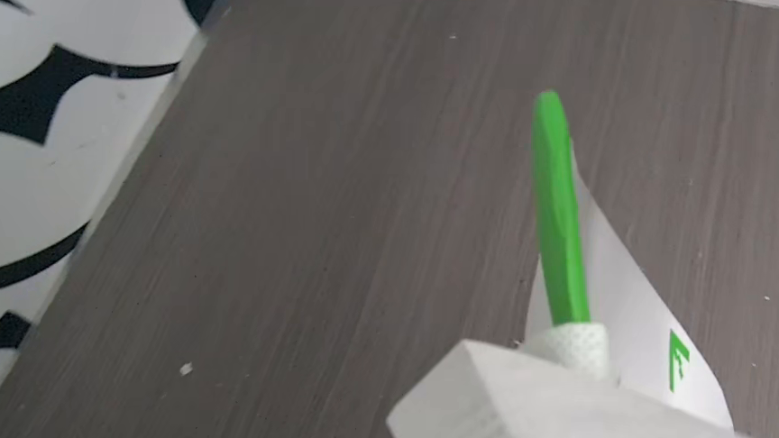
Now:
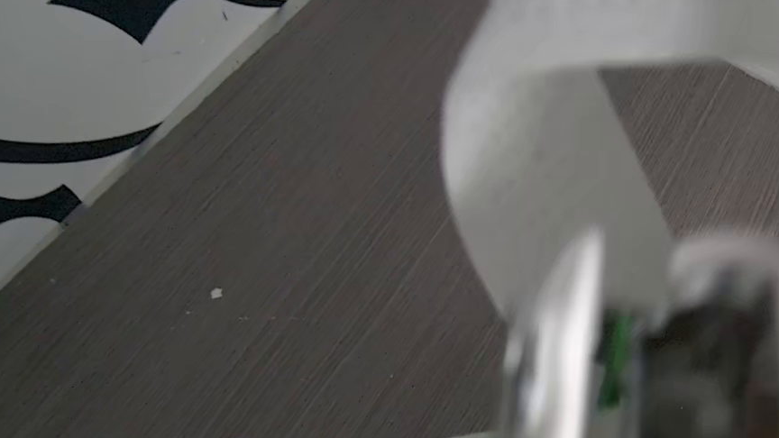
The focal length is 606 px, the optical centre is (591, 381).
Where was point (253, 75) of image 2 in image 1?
[165, 145]
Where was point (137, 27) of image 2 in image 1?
[33, 130]
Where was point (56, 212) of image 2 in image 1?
[9, 339]
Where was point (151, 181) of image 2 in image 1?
[91, 281]
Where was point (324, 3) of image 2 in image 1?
[216, 53]
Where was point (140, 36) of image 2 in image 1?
[39, 139]
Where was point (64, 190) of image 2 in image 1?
[10, 316]
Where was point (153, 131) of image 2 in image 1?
[83, 231]
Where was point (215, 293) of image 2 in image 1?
[185, 369]
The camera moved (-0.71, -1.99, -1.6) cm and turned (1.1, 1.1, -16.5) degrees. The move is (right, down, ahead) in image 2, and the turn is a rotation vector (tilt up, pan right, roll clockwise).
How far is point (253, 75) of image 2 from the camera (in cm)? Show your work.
Same point in image 1: (165, 145)
Lens distortion: small, but non-square pixels can throw off triangulation
Depth by eye ≈ 46.4 cm
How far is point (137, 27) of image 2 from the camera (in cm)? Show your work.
Same point in image 1: (33, 130)
Lens distortion: small, but non-square pixels can throw off triangulation
Depth by eye ≈ 40.7 cm
